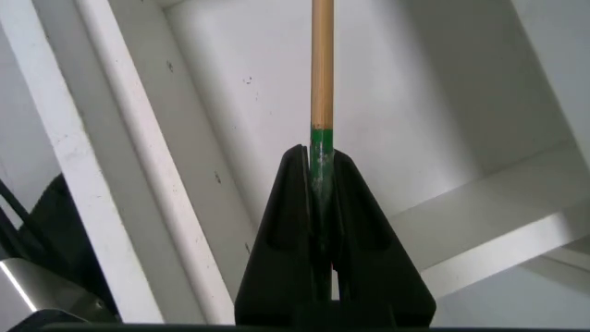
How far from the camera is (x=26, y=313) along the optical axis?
232mm

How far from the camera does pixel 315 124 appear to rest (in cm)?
10.7

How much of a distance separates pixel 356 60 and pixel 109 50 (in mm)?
232

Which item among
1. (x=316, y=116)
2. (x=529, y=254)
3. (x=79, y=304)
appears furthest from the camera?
(x=79, y=304)

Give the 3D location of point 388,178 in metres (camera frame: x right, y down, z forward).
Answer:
(0.098, 0.013, 0.314)

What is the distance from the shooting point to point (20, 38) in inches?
5.63

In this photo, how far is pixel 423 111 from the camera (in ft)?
1.04

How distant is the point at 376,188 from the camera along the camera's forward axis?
0.31 meters

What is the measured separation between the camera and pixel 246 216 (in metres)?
0.30

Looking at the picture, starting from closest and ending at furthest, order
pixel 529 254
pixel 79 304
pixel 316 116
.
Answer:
pixel 316 116, pixel 529 254, pixel 79 304

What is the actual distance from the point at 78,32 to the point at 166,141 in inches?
2.92

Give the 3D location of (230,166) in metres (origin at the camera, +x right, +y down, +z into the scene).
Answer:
(-0.066, 0.001, 0.310)

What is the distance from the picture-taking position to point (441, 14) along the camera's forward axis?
12.55 inches

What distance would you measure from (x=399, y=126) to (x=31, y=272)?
0.36m

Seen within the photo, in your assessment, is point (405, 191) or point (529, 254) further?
point (405, 191)

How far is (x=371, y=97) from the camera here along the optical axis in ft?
1.05

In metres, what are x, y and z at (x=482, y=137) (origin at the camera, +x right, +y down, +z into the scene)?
(0.194, -0.030, 0.311)

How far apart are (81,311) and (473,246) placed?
12.55 inches

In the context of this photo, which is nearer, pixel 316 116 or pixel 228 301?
pixel 316 116

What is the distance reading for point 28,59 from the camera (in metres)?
0.14

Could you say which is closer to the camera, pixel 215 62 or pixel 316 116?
pixel 316 116

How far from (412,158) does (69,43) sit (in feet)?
0.96
